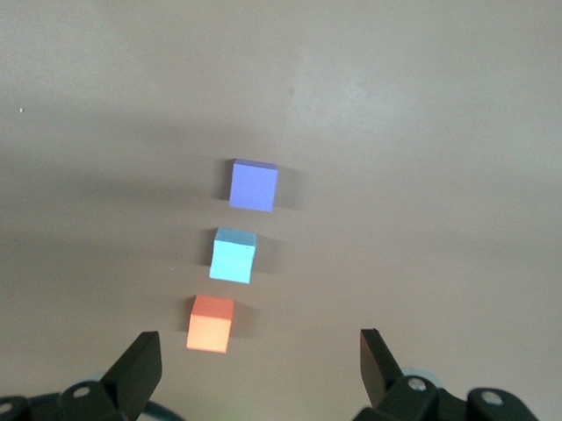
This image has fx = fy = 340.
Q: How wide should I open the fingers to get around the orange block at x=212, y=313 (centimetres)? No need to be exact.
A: I'd put it at 6 centimeters.
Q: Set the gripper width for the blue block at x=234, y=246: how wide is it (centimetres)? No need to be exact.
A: The blue block at x=234, y=246: about 6 centimeters.
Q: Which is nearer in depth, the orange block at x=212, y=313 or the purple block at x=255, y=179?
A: Pretty sure it's the purple block.
